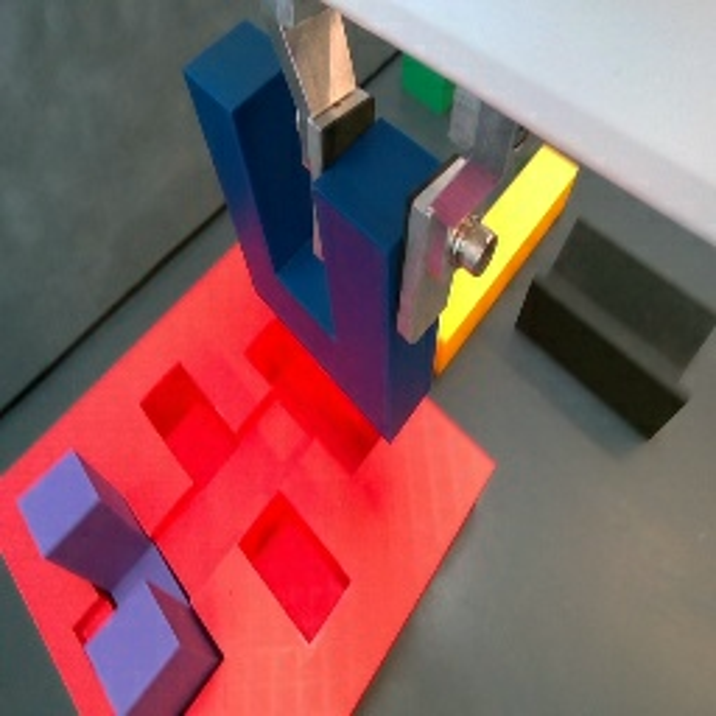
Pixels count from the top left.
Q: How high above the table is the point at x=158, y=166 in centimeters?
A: 4.7cm.
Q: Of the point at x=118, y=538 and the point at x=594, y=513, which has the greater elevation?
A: The point at x=118, y=538.
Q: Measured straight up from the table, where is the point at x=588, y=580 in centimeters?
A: 0.0cm.
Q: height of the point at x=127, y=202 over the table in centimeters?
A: 4.3cm.
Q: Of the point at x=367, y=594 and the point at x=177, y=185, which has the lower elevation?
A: The point at x=177, y=185.
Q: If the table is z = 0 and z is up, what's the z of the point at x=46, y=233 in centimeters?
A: 5.5cm.
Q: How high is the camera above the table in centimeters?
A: 31.3cm.
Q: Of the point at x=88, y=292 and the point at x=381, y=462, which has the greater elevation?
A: The point at x=381, y=462.
